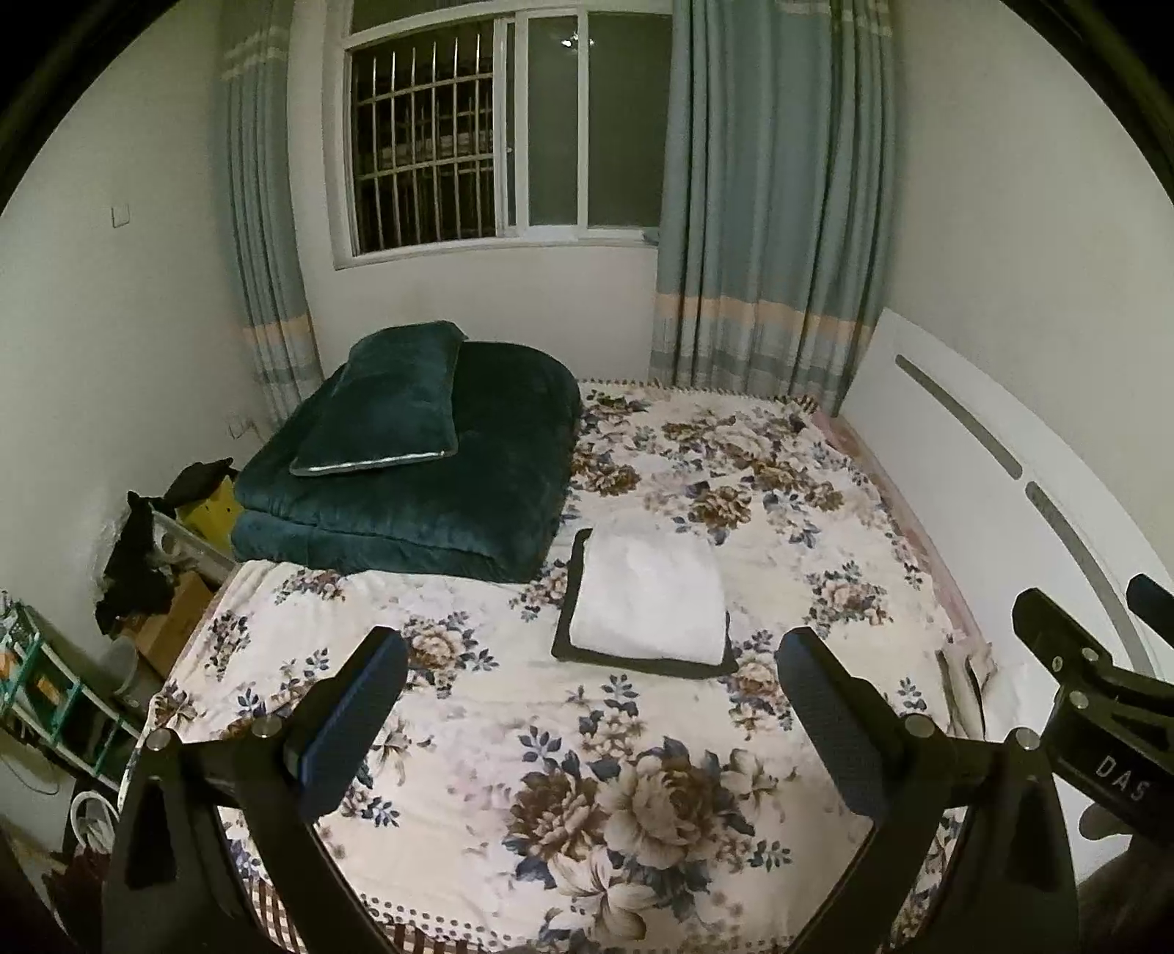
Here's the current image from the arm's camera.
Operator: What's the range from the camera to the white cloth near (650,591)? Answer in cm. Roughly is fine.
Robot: 75cm
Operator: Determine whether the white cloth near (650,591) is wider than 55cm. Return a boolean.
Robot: false
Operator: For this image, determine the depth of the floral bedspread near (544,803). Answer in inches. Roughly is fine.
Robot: 20in
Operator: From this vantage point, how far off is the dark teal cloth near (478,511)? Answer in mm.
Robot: 825mm
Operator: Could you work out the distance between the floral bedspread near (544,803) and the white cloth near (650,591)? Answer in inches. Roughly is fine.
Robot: 15in
